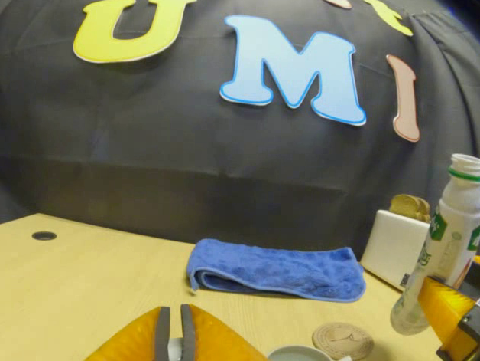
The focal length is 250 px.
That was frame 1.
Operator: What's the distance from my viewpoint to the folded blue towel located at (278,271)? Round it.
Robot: 44 cm
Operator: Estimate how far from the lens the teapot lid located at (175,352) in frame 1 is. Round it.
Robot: 8 cm
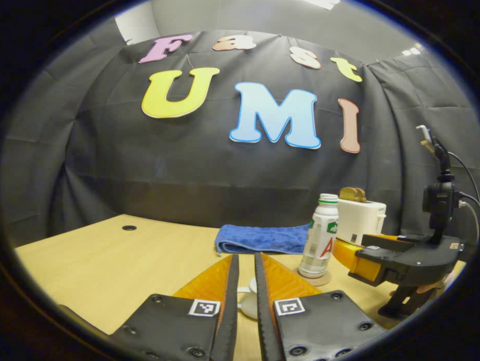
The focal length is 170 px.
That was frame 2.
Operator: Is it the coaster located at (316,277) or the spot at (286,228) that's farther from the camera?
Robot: The spot at (286,228)
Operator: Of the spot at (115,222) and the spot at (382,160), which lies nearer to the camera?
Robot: The spot at (115,222)
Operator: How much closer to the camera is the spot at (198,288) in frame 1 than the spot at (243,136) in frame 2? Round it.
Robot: 35 cm
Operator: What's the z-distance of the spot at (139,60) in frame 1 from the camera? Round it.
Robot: 59 cm
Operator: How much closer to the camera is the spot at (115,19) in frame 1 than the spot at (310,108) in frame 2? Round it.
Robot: 17 cm
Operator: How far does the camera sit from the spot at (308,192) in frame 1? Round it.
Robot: 66 cm
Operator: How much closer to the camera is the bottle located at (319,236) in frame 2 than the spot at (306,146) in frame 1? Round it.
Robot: 37 cm
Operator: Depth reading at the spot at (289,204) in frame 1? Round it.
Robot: 66 cm
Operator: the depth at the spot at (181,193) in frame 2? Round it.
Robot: 69 cm
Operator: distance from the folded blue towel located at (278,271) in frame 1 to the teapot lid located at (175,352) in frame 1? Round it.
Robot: 39 cm
